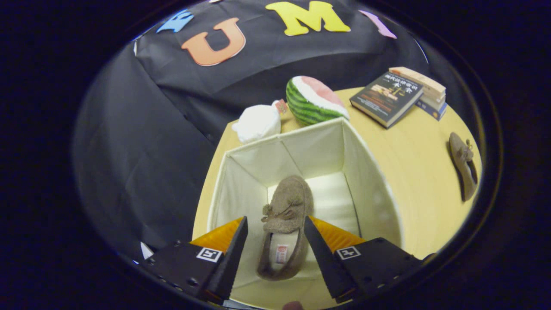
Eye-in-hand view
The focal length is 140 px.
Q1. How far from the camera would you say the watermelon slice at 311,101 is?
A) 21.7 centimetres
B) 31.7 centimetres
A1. B

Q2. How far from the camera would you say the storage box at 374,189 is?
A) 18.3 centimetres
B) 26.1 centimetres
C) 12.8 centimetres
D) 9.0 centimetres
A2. C

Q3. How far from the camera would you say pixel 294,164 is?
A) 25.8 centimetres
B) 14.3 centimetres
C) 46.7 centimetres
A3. A

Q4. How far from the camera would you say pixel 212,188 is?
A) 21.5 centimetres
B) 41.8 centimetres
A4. B

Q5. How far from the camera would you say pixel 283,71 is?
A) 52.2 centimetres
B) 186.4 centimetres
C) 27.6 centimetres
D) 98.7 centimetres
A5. A

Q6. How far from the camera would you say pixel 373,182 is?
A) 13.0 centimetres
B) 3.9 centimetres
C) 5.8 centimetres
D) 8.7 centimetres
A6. A

